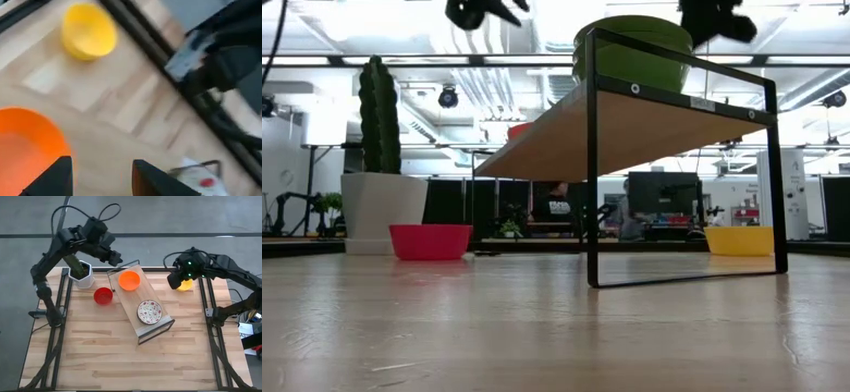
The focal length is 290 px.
> Tell me the distance from the viewpoint to the orange bowl at pixel (6, 161). Give it in cm.
Roughly 29.4 cm.
> What depth does the camera see point (201, 111) at in cm?
Roughly 75.3 cm.
> Can you tell how far point (138, 105) is from the camera in cm?
Roughly 65.8 cm.
> At what distance from the camera does point (34, 131) appear in cm?
Roughly 31.0 cm.
> which is nearer, point (125, 69) or point (37, 184)
Point (37, 184).
> Camera distance of point (14, 67) in cm?
Roughly 51.0 cm.
